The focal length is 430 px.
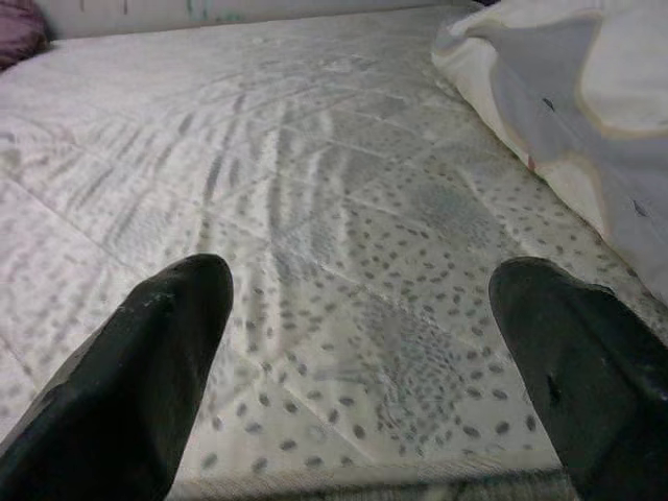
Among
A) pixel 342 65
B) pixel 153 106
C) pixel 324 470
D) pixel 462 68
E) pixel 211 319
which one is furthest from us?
pixel 342 65

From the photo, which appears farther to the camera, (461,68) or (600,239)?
(461,68)

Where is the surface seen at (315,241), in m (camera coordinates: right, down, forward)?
(-0.018, -0.008, 0.375)

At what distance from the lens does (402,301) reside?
311 mm

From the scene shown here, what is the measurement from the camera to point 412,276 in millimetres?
332

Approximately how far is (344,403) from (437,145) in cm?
37.5

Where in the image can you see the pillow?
(586,116)

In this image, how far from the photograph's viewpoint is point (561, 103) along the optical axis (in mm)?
372

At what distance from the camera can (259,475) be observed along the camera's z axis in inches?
8.66

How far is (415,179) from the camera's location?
0.460m

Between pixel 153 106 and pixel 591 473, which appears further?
pixel 153 106

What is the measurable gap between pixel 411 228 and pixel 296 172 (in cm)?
16.3

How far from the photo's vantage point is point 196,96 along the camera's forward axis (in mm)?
728

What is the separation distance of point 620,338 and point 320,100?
0.662 m

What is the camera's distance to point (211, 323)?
9.1cm

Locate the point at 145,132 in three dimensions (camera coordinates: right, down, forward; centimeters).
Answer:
(-27.9, -17.4, 61.6)

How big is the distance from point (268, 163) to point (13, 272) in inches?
10.77

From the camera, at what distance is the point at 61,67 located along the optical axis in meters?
0.961
